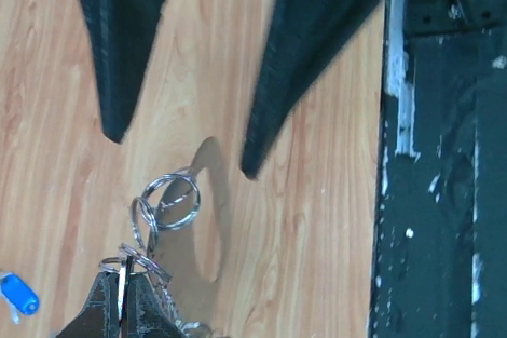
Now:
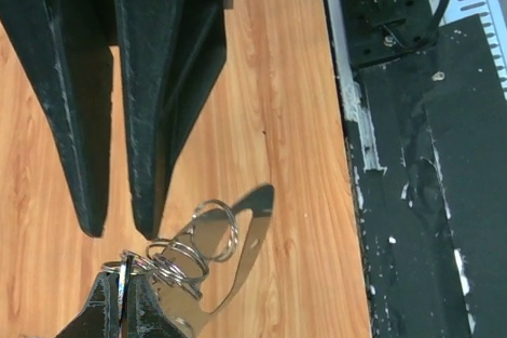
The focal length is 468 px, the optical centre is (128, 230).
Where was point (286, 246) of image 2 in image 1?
[295, 220]
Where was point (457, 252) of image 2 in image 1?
[476, 257]
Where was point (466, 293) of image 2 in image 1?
[475, 301]
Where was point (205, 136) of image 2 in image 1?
[228, 84]
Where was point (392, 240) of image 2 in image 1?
[409, 233]
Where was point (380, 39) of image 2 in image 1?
[444, 7]
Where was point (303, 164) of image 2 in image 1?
[330, 134]
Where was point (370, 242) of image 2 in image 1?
[386, 231]
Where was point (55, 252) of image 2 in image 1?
[43, 183]
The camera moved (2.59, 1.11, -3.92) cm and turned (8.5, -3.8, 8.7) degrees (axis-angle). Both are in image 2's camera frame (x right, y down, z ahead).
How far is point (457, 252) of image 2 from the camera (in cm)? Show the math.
In image 1: (476, 257)
Lens distortion: too large to triangulate
Depth by eye ≈ 35.2 cm
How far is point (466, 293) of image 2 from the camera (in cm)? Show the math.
In image 1: (475, 301)
Lens distortion: too large to triangulate
Depth by eye ≈ 34.2 cm
